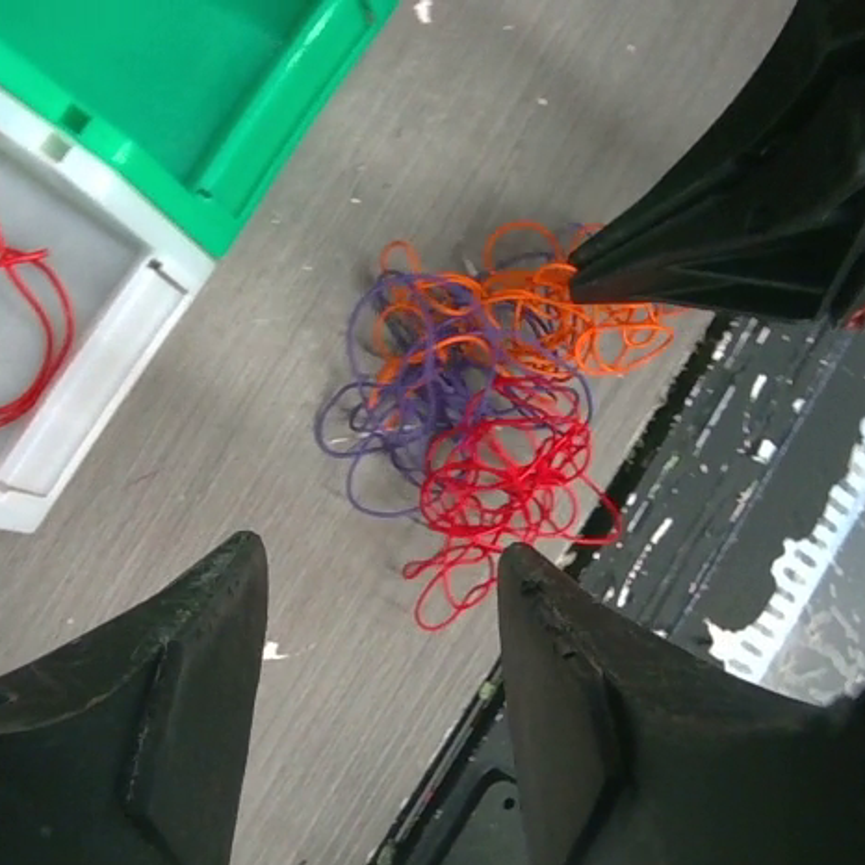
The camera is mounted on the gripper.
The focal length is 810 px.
Which side should I shove the green plastic bin at <186, 84> from, left or right, so it slides out of the frame across the more distant side edge? left
To tow the green plastic bin at <186, 84> closer to the centre of the photo, which side of it should the rope be tied to, left or right? right
